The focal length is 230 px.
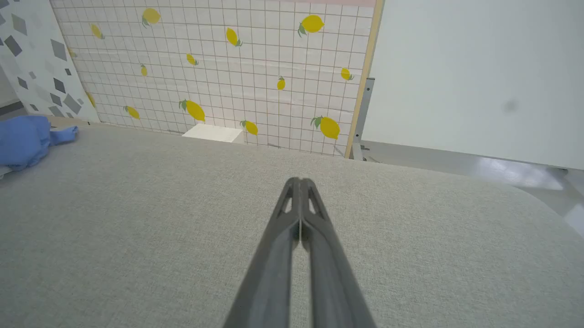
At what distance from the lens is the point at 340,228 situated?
0.27 metres

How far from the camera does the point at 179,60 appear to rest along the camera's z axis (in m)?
0.86

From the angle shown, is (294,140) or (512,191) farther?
(294,140)

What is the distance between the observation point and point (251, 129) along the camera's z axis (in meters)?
0.98

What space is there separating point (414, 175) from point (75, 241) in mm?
481

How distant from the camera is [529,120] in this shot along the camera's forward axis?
900mm

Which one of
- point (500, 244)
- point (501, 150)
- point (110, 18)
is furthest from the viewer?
point (501, 150)

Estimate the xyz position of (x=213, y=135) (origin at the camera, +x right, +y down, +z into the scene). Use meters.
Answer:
(-0.323, -0.117, 0.921)

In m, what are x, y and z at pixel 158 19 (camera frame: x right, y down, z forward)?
(-0.486, -0.529, 0.789)

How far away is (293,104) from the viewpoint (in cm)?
87.5

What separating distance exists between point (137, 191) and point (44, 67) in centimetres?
130.1

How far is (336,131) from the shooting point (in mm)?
900

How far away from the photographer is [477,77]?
0.86 m

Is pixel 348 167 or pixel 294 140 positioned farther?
pixel 294 140

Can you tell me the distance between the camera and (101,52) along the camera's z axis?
907mm

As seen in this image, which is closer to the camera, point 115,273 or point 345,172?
point 115,273

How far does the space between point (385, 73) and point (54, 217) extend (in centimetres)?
104.0

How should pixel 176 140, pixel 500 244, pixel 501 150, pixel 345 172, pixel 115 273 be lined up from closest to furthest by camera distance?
1. pixel 115 273
2. pixel 500 244
3. pixel 345 172
4. pixel 176 140
5. pixel 501 150

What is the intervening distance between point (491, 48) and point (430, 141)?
1.365 feet

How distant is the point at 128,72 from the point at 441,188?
1.19 metres

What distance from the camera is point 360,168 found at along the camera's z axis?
0.39 metres

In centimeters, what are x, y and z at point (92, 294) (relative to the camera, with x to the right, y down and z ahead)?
(-17.8, 11.6, 19.1)

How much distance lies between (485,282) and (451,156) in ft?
3.33
